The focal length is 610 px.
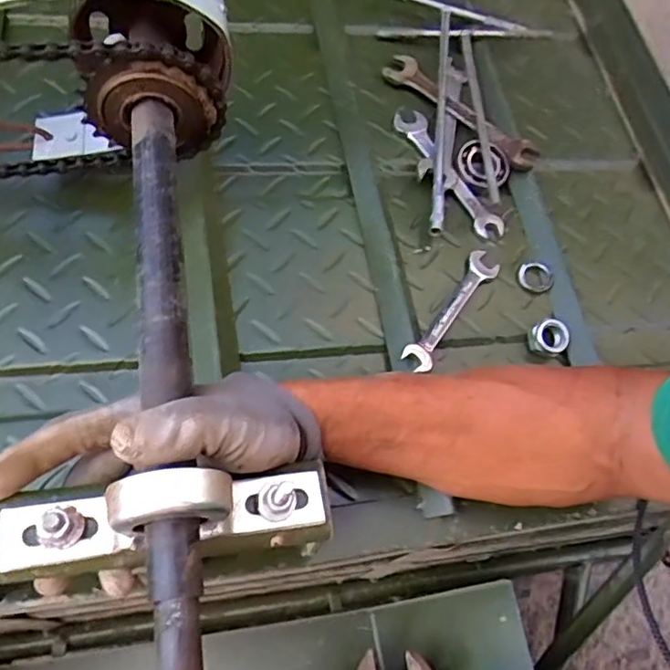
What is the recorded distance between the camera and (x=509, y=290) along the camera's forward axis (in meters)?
0.514

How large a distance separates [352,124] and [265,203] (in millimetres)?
125

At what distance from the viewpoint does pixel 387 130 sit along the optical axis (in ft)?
1.876

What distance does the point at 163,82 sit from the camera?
36.1 cm

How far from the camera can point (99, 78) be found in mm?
359

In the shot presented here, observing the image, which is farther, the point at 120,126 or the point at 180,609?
the point at 120,126

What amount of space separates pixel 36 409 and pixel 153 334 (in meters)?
0.163

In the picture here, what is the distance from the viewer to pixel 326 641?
1.905 ft

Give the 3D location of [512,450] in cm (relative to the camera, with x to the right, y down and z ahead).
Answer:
(11.3, 7.3, 38.7)

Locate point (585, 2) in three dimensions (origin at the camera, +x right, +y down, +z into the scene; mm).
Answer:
(289, -383, 701)

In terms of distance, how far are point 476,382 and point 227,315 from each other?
0.620 feet

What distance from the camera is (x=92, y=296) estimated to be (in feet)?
1.475

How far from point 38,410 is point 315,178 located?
0.953 feet

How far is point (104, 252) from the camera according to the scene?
468mm

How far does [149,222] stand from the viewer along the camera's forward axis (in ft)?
1.096

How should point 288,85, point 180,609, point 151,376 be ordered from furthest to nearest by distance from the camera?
point 288,85, point 151,376, point 180,609

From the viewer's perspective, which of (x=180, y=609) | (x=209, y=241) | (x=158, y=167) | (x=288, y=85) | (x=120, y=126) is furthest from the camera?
(x=288, y=85)

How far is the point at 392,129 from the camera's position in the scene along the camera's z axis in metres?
0.571

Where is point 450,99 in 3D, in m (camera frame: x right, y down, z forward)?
(0.112, -0.228, 0.591)

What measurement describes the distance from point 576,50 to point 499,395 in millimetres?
491

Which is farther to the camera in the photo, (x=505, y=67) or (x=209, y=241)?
(x=505, y=67)

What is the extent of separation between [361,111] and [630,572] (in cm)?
47.5

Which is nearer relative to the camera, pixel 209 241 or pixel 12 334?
pixel 12 334
